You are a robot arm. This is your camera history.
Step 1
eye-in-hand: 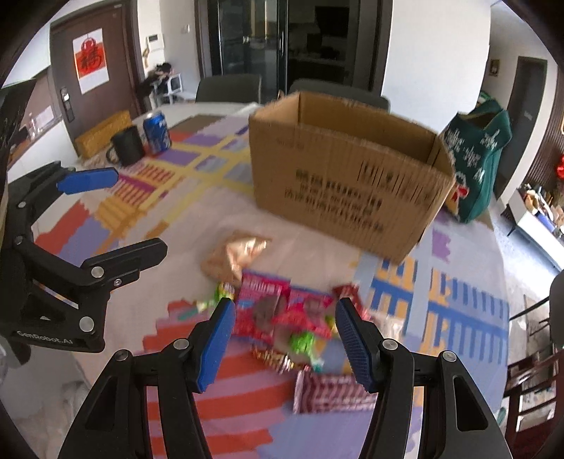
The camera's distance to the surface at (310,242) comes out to 29 cm.
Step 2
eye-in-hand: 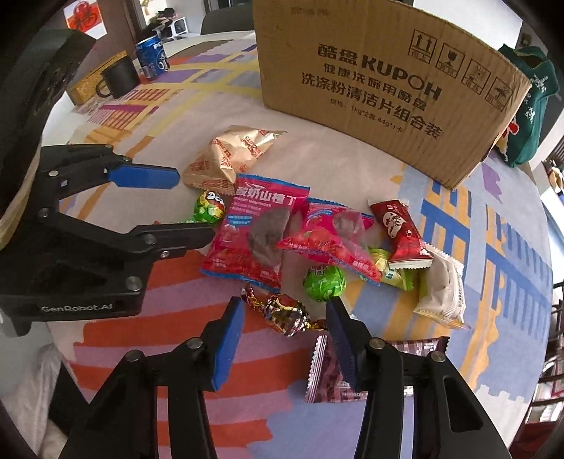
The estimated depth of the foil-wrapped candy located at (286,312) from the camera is 12 cm.
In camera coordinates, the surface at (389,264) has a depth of 12 cm.
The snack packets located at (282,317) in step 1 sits 19 cm from the camera.
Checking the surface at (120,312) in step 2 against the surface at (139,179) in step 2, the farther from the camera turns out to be the surface at (139,179) in step 2.
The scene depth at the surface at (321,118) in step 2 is 19 cm.
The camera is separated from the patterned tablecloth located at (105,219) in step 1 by 32 cm.
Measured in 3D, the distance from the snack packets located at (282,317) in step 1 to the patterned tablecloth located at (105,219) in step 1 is 39 cm.
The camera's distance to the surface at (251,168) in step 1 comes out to 40 cm.
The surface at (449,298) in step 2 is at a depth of 10 cm.
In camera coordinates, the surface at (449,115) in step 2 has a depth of 11 cm.
